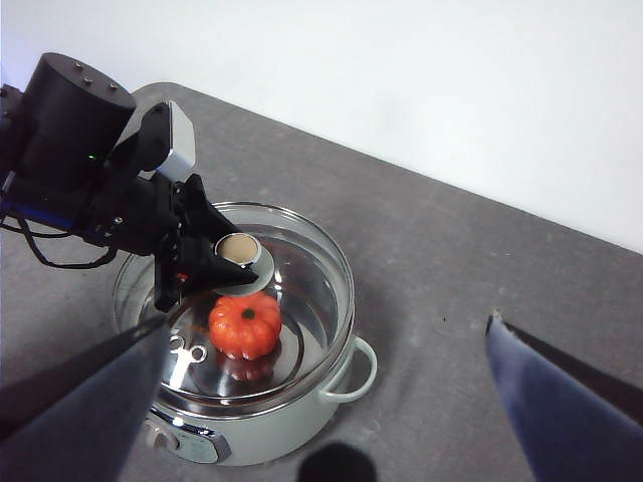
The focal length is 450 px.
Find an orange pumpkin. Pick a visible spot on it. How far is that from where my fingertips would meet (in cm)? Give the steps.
Where the fingertips would meet: pixel (329, 326), depth ≈ 13.4 cm
Orange pumpkin: pixel (243, 323), depth ≈ 48.3 cm
Ahead = object depth − fingertip depth = 48.3 − 13.4 = 34.9 cm
Right of the fingertips ≈ -9.1 cm
Down from the fingertips ≈ 6.4 cm
Distance = √(ahead² + right² + down²) = √(34.9² + (-9.1)² + 6.4²) = 36.6 cm
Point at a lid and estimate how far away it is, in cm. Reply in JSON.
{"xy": [312, 272], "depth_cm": 53.2}
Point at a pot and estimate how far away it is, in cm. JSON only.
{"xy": [302, 423], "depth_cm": 43.8}
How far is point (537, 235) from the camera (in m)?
0.75
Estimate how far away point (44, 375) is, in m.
0.09
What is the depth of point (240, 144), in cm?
88.3
